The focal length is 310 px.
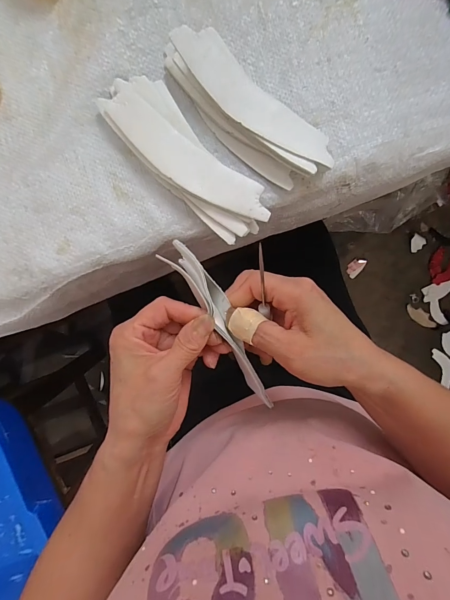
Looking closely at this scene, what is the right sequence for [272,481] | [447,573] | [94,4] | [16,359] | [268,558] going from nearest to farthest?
[447,573]
[268,558]
[272,481]
[94,4]
[16,359]

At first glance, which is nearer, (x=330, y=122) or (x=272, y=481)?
(x=272, y=481)

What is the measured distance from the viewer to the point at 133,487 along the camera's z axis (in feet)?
0.76

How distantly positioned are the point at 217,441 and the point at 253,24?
0.36 meters

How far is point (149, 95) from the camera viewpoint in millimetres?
253

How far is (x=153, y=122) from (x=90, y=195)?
0.08m

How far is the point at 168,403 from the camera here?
0.682 feet

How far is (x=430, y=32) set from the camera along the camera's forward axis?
0.26 meters

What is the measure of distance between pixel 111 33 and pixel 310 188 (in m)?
0.21

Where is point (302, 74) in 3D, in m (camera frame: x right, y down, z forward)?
(0.067, -0.195, 0.269)

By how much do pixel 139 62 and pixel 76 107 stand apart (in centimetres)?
6.7

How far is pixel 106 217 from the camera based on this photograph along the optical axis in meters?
0.27

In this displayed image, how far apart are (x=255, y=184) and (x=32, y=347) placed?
100.8 cm

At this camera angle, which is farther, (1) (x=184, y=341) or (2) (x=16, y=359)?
(2) (x=16, y=359)

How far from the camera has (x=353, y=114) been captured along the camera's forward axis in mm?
267

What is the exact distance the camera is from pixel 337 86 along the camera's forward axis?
0.27 metres

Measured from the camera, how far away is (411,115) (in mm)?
267

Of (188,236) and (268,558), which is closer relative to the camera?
(268,558)

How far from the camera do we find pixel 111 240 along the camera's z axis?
10.77 inches

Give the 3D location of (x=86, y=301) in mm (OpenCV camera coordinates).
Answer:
(-148, 1, 331)

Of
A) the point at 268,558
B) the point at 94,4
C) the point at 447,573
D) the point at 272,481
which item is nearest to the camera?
the point at 447,573

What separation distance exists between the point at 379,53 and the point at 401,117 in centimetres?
5.8

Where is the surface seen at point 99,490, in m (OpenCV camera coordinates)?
(-0.089, 0.135, 0.220)
